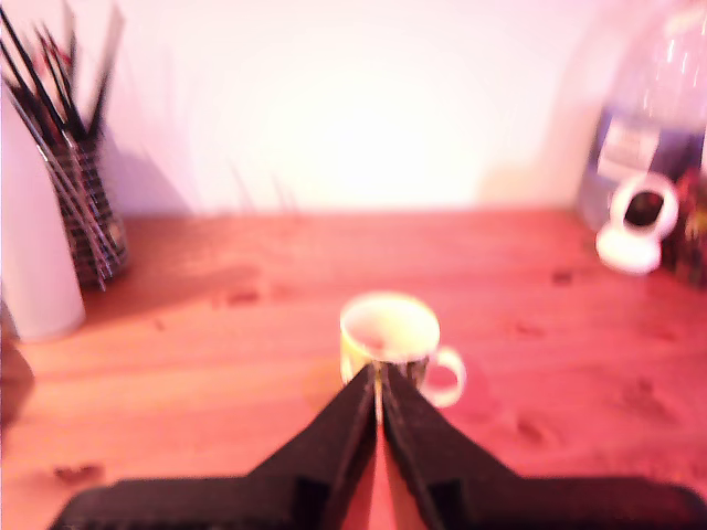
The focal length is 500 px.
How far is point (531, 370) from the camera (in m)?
0.489
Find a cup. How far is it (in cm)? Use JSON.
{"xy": [389, 328], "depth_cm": 45.5}
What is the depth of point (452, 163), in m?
0.767
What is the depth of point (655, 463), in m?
0.406
